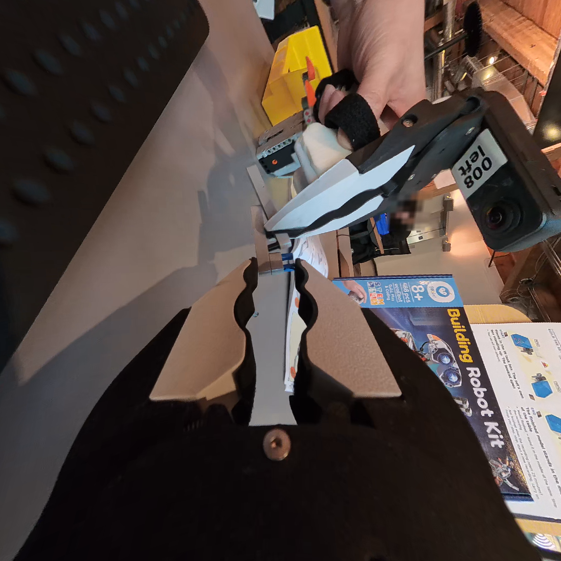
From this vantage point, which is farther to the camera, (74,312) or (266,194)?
(266,194)

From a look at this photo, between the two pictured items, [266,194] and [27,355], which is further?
[266,194]

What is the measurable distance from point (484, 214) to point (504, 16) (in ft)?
22.963

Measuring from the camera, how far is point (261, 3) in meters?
1.134

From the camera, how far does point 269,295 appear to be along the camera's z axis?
0.287 metres

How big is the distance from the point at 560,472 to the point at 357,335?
538 millimetres

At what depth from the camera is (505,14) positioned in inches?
159.17

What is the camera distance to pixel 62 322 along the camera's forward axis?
0.113 metres

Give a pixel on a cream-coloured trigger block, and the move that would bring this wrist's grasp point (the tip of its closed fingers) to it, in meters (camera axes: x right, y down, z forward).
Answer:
(318, 148), offset (0.027, -0.073, 0.000)

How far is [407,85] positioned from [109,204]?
0.213m

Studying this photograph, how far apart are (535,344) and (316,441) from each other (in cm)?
59.5

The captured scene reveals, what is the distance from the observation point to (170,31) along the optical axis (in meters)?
0.195

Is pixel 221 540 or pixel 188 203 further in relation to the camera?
pixel 188 203

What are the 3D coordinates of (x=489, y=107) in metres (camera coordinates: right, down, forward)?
(0.141, -0.117, 0.159)

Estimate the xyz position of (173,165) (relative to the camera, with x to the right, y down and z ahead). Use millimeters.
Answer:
(-89, -95, 196)

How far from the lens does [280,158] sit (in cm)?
33.3

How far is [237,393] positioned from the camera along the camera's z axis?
7.2 centimetres

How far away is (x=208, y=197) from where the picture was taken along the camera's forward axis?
0.226 m
